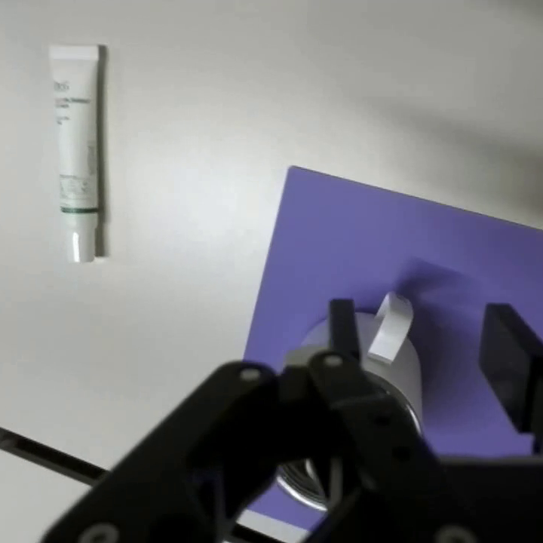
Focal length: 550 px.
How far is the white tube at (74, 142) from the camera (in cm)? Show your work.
Physical size ≈ 13.9 cm
Edges: (74, 46), (74, 262)
Size in the image = 262 − 46 = 216 px
Distance = focal length × physical size / size in the image = 550 × 13.9 / 216 = 35.4 cm
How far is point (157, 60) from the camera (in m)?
0.35
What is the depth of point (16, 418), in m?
0.44
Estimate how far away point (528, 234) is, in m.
0.34
